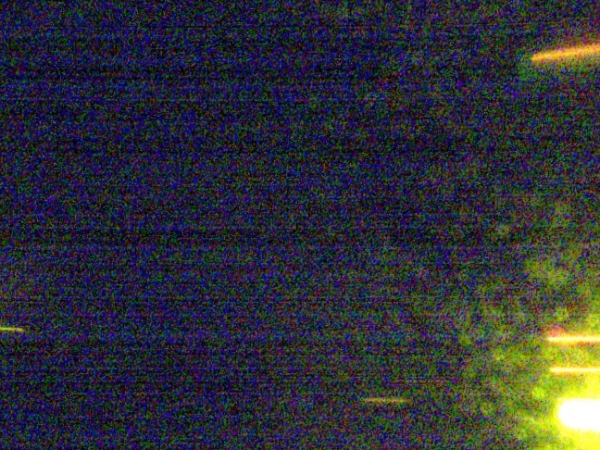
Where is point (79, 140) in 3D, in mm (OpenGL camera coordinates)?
(-1603, 594, -6552)

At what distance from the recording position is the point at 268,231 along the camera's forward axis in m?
5.82

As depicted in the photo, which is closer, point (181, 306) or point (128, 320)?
point (181, 306)

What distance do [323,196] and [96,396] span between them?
7.12ft

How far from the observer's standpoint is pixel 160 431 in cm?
610

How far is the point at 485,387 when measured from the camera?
593 cm

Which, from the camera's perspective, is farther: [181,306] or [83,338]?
[83,338]

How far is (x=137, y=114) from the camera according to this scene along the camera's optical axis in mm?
6317

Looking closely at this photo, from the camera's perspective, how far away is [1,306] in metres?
7.30

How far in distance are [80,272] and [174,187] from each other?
0.97 m

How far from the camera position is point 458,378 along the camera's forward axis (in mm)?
4979

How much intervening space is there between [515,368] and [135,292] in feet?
8.48

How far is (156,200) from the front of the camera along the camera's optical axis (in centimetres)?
618

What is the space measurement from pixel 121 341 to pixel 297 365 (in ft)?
5.37

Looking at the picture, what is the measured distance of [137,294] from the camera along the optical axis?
20.5 ft

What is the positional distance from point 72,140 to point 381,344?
279 cm

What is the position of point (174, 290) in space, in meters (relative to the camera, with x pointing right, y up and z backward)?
(-0.85, -0.42, -6.06)

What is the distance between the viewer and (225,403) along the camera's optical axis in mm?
5764

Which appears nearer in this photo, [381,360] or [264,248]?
[381,360]

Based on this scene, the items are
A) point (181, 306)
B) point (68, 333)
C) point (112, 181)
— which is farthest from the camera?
point (68, 333)

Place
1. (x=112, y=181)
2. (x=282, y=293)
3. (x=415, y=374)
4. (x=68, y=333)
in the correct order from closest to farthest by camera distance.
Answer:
(x=415, y=374)
(x=282, y=293)
(x=112, y=181)
(x=68, y=333)

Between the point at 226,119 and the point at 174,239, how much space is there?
2.77 ft

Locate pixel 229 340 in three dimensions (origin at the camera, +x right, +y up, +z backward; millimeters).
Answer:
(-474, -729, -5963)
